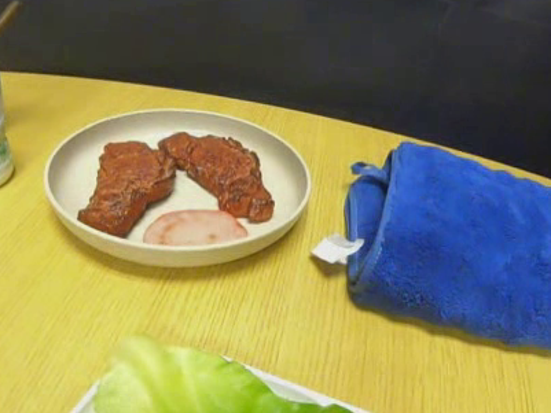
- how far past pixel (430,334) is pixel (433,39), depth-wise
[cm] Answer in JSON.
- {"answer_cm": 23.3}
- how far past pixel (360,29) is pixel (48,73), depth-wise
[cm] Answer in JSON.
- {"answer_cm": 8.2}
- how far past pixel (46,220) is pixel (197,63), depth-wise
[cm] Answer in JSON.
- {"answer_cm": 26.9}
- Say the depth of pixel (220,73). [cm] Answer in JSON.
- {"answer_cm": 56.8}
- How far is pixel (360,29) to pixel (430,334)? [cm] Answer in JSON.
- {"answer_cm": 42.1}
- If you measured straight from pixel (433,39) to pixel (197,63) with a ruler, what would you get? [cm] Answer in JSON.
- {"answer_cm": 31.3}
